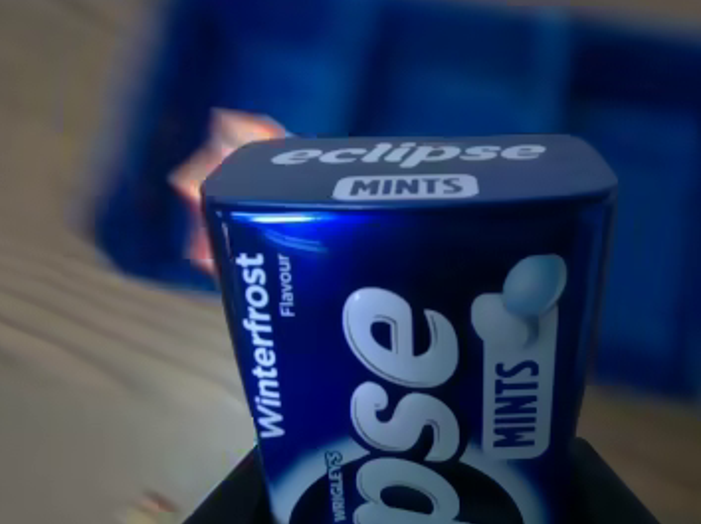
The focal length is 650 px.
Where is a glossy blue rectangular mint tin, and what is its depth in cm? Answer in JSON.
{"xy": [402, 354], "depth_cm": 6.1}
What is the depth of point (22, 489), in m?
0.349
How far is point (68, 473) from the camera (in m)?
0.350
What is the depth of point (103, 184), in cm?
29.7
